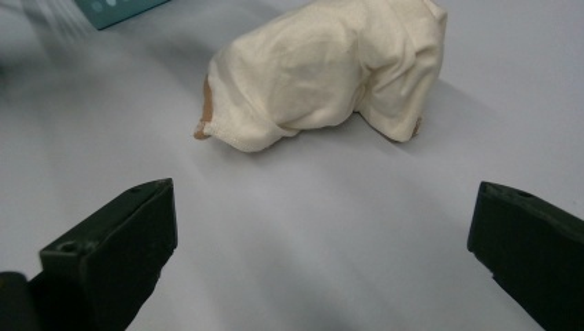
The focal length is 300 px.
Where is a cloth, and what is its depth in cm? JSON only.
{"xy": [324, 68], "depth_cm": 15.5}
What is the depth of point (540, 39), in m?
0.232
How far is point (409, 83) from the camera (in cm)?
15.0
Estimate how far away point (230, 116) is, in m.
0.173
